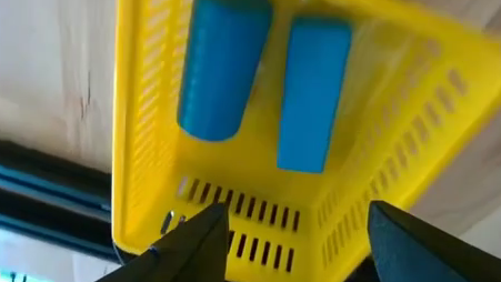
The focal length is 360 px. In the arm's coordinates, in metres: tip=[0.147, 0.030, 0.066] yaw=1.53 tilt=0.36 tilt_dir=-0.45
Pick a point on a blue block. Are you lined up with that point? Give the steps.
Blue block: pixel (320, 33)
Going straight down, the gripper lands at: (315, 115)
Offset right in the picture ~ 0.000 m
Offset up in the picture ~ 0.034 m
Picture right, in the arm's axes = (cos(yaw), sin(yaw)) = (cos(1.53), sin(1.53)) = (0.041, 0.999)
Picture up, in the arm's axes = (-sin(yaw), cos(yaw)) = (-0.999, 0.041)
Move = offset right * picture right + offset up * picture up = 0.000 * (0.041, 0.999) + 0.034 * (-0.999, 0.041) = (-0.034, 0.001) m
Goal = tip + move = (0.147, 0.030) + (-0.034, 0.001) = (0.113, 0.031) m
Distance to move = sqrt((-0.034)**2 + 0.001**2) = 0.034 m
Lined up (within 0.02 m)? 0.034 >= 0.02, so no
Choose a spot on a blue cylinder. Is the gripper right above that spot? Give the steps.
Blue cylinder: pixel (231, 16)
Going straight down, the gripper lands at: (315, 115)
Offset right in the picture ~ -0.032 m
Offset up in the picture ~ 0.044 m
Picture right, in the arm's axes = (cos(yaw), sin(yaw)) = (cos(1.53), sin(1.53)) = (0.041, 0.999)
Picture up, in the arm's axes = (-sin(yaw), cos(yaw)) = (-0.999, 0.041)
Move = offset right * picture right + offset up * picture up = -0.032 * (0.041, 0.999) + 0.044 * (-0.999, 0.041) = (-0.045, -0.030) m
Goal = tip + move = (0.147, 0.030) + (-0.045, -0.030) = (0.102, 0.000) m
Distance to move = sqrt((-0.045)**2 + (-0.030)**2) = 0.054 m
Lined up (within 0.02 m)? 0.054 >= 0.02, so no
